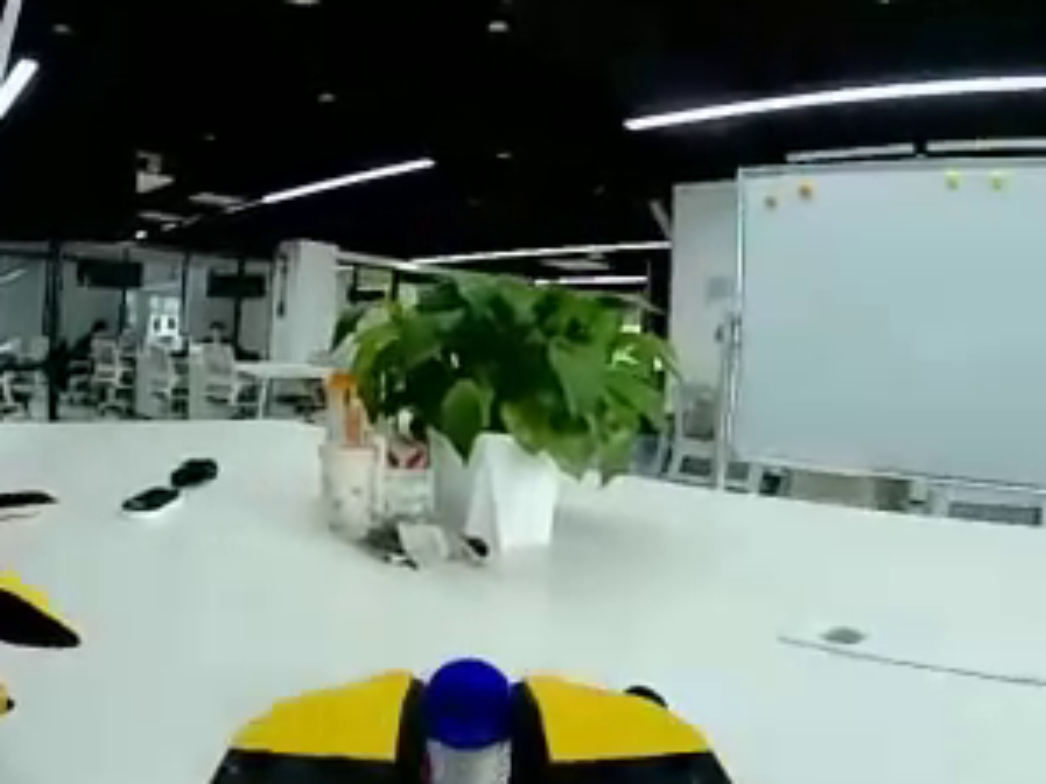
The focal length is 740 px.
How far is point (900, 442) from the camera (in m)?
1.16
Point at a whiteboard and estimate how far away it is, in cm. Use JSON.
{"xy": [911, 288], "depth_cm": 115.9}
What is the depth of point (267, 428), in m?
1.78
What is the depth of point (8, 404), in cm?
449.3
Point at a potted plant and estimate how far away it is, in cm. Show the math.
Position in the image: (519, 376)
Edge pixels: (448, 278), (583, 474)
Size in the image = sqrt((583 - 448)^2 + (474 - 278)^2) = 238 px
Real size: about 25.0 cm
Distance from the camera = focal length * real size / size in the image = 740 * 25.0 / 238 = 77.7 cm
